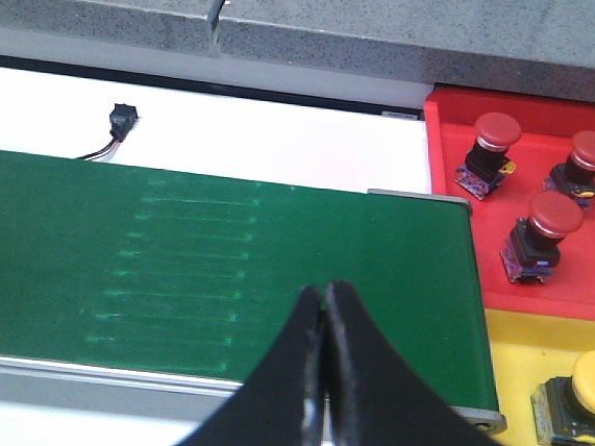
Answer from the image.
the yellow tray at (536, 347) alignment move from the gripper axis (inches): right by 6.1 / down by 6.9
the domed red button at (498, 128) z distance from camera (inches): 16.9
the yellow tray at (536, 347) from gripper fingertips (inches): 12.6
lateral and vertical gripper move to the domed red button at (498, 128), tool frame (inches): right by 5.6 / down by 1.4
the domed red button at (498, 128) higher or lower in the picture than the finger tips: higher
